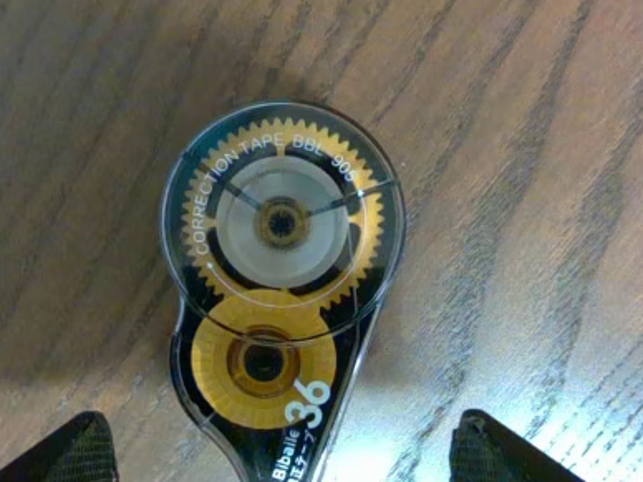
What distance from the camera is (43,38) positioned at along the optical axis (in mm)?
110

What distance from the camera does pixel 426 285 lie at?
11.8cm

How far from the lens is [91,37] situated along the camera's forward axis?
4.34 inches

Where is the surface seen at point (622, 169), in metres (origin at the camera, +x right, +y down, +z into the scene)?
(0.063, -0.015, 0.119)

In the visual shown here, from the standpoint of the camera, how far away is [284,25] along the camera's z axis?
0.112 m

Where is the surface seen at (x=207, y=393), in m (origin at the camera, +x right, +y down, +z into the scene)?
(-0.022, 0.030, 0.103)

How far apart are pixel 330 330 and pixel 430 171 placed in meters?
0.040

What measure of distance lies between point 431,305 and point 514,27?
0.060 m

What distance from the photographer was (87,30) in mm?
110

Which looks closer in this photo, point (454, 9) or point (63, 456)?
point (63, 456)

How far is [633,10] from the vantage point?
0.116 m

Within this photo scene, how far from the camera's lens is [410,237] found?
0.117m

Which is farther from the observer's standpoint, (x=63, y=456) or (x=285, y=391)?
(x=285, y=391)

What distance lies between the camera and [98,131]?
11.2 centimetres

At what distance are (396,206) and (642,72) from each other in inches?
2.37

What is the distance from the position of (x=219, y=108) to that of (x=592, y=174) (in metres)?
0.080

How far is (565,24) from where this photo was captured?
115 millimetres

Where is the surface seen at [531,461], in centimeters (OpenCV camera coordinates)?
(2.8, 3.0, 7.4)

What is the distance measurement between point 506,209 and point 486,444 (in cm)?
5.4

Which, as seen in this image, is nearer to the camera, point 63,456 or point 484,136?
point 63,456
